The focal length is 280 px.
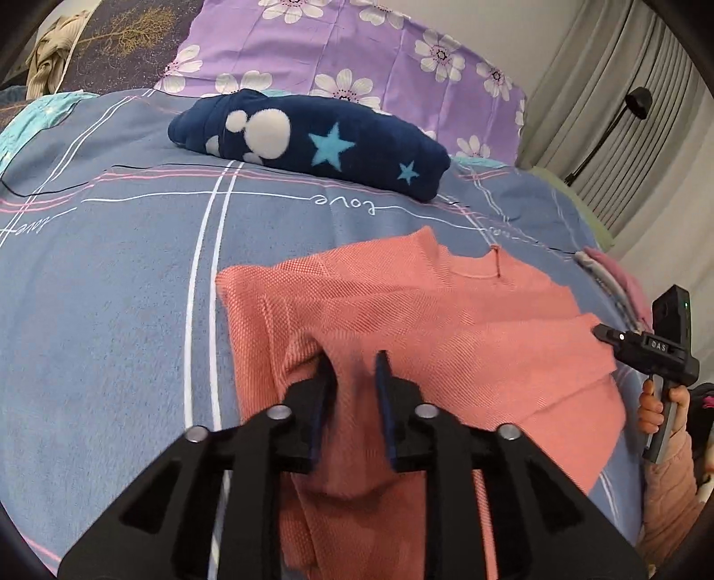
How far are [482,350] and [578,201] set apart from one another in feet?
4.07

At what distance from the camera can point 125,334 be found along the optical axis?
10.9cm

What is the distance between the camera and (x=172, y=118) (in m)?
0.36

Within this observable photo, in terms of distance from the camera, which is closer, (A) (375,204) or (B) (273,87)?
(A) (375,204)

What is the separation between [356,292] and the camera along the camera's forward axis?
16.3cm

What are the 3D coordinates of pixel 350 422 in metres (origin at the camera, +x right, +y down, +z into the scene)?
(-0.001, 0.052, 0.098)

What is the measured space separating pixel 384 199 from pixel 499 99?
3.825 ft

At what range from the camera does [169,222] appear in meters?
0.17

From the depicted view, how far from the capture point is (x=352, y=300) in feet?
0.50

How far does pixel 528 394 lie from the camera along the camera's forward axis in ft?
0.46

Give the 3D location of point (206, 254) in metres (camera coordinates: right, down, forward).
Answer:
(-0.097, -0.023, 0.162)

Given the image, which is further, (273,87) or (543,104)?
(543,104)

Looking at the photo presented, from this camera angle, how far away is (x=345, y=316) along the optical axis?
0.14 meters

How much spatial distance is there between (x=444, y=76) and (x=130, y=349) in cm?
120.8

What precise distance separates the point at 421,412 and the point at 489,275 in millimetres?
218

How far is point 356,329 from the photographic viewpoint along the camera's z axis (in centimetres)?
14.3

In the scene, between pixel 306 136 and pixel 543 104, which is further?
pixel 543 104

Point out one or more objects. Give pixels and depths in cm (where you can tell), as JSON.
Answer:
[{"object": "pink sweater", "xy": [446, 321]}, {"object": "folded navy star-print garment", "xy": [313, 142], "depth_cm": 28.5}, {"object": "purple floral pillow", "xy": [358, 49]}]
